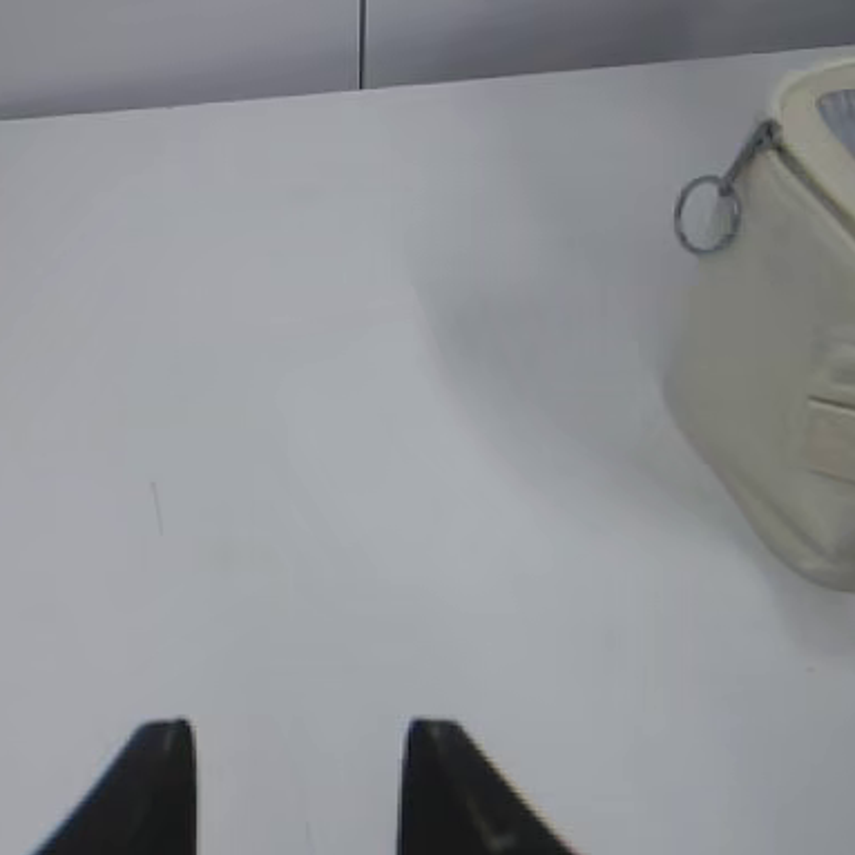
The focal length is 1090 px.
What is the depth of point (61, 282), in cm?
56.5
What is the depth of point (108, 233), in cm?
59.3
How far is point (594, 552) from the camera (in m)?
0.438
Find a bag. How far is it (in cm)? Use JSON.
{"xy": [851, 382], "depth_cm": 35.7}
